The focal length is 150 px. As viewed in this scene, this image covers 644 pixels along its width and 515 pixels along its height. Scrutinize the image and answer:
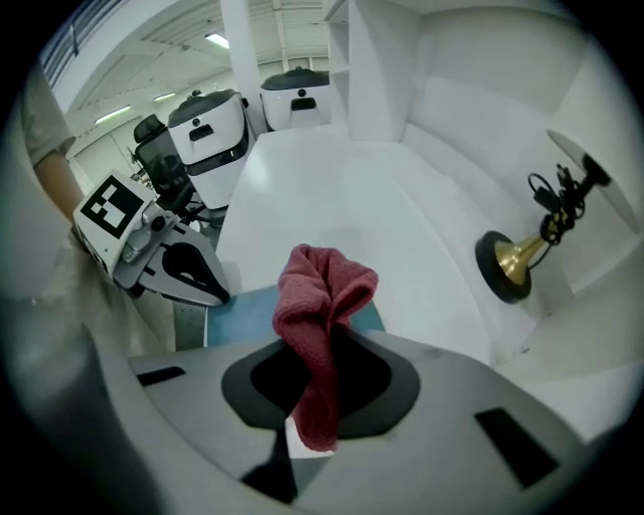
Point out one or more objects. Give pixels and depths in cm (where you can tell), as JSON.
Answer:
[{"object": "brass lamp", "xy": [515, 260]}, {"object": "notebook", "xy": [242, 313], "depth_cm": 17.7}, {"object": "cloth", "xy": [322, 292], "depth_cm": 9.6}]

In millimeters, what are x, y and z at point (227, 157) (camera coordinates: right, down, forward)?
(-683, -674, 854)

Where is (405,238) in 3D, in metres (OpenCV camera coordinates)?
(0.132, -0.024, 0.233)

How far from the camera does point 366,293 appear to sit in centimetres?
10.0

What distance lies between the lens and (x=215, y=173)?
0.912m

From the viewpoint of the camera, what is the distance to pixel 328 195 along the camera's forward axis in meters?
0.300

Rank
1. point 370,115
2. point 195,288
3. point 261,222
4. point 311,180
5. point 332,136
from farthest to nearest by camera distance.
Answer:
point 332,136
point 370,115
point 311,180
point 261,222
point 195,288

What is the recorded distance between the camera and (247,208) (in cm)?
29.2

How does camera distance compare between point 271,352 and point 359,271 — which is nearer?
point 271,352

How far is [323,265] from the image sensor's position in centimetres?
12.0

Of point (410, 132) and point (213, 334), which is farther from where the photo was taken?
point (410, 132)

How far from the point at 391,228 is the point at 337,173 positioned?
0.202m

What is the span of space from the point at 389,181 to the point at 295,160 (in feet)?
0.890

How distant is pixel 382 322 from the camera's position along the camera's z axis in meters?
0.168

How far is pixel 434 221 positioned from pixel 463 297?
0.147 m

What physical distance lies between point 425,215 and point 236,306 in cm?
35.3

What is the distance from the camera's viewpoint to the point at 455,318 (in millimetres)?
160

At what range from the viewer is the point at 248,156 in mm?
908
